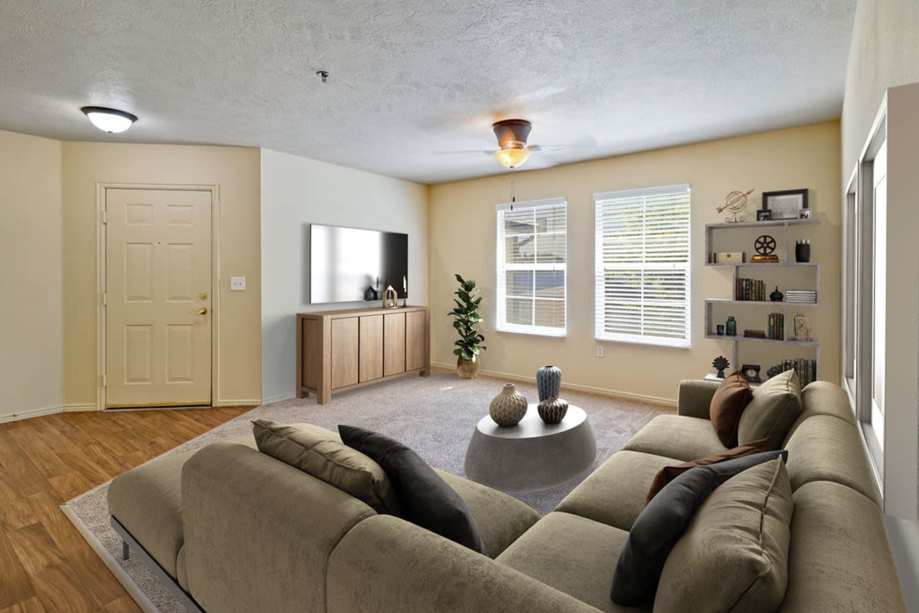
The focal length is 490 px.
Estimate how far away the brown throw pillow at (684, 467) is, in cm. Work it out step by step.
Edges: (646, 495), (771, 442)
Physical size ≈ 40.3 cm
Apparent size = √((771 − 646)² + (495 − 442)²) = 136 px
Distance = focal length × physical size / apparent size = 490 × 40.3 / 136 = 145.2 cm
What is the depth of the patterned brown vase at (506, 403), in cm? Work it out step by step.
Edges: (521, 393), (496, 424)
Physical size ≈ 23.0 cm
Apparent size = √((521 − 496)² + (424 − 393)²) = 40 px
Distance = focal length × physical size / apparent size = 490 × 23.0 / 40 = 281.8 cm
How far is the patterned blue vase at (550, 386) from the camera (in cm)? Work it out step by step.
Edges: (548, 365), (548, 399)
Physical size ≈ 22.8 cm
Apparent size = 399 − 365 = 34 px
Distance = focal length × physical size / apparent size = 490 × 22.8 / 34 = 328.6 cm
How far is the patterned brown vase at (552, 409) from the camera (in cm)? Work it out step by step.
Edges: (537, 409), (568, 409)
Physical size ≈ 18.3 cm
Apparent size = 568 − 537 = 31 px
Distance = focal length × physical size / apparent size = 490 × 18.3 / 31 = 289.3 cm
